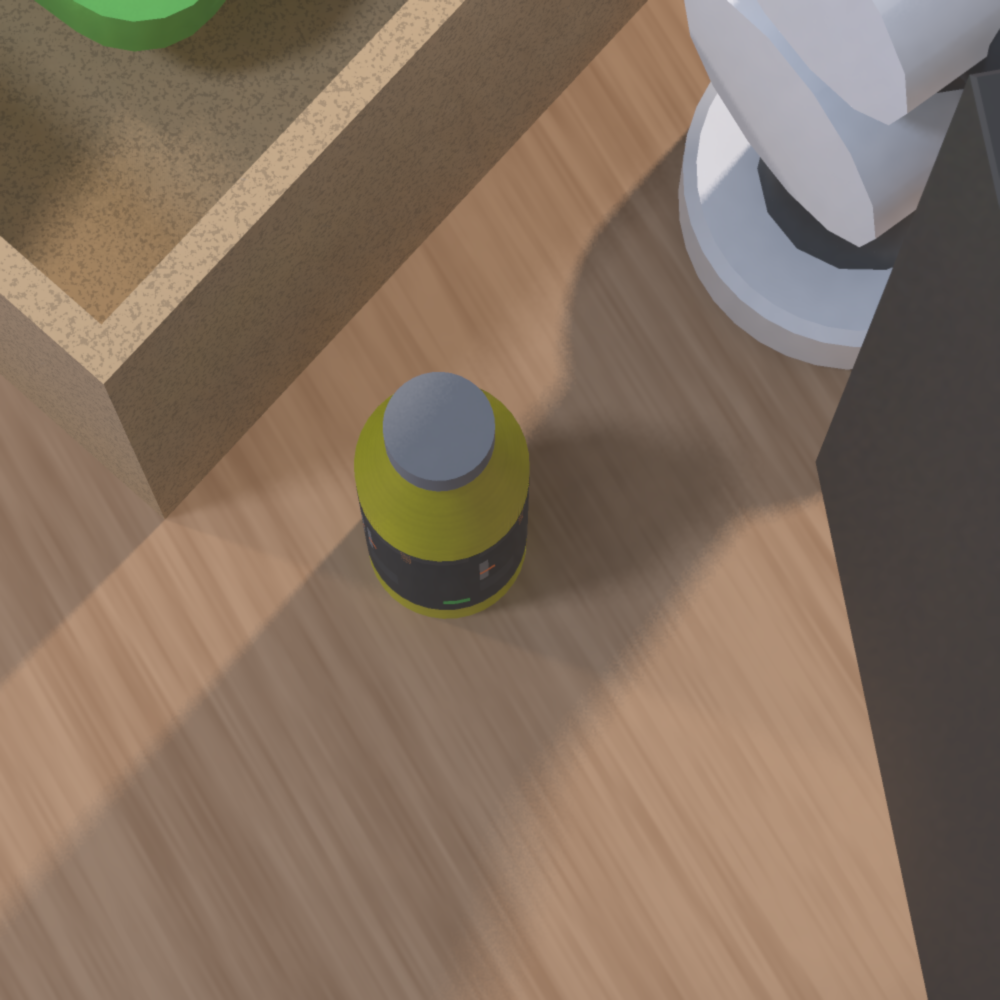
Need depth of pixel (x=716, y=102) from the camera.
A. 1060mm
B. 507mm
A. 1060mm
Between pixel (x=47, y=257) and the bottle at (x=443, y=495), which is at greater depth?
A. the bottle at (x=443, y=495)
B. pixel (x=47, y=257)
B. pixel (x=47, y=257)
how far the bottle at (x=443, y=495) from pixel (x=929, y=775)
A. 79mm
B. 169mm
B. 169mm
